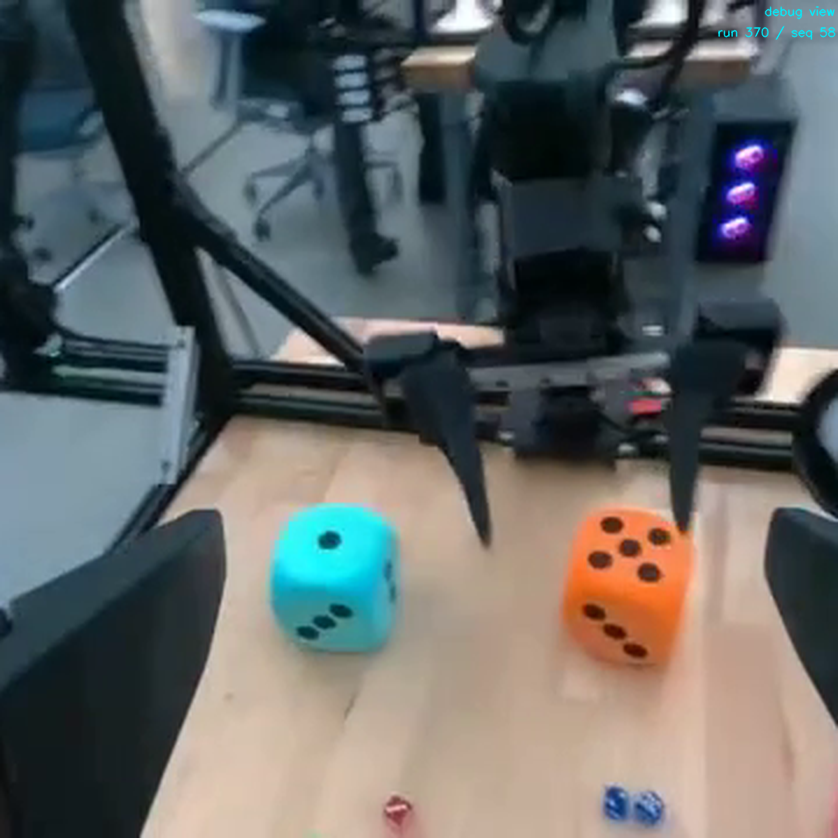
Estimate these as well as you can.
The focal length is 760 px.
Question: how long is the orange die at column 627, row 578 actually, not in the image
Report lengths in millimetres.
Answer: 110 mm.

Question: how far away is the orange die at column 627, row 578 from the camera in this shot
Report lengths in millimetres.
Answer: 491 mm.

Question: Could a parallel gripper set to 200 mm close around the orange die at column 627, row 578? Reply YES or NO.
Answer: YES.

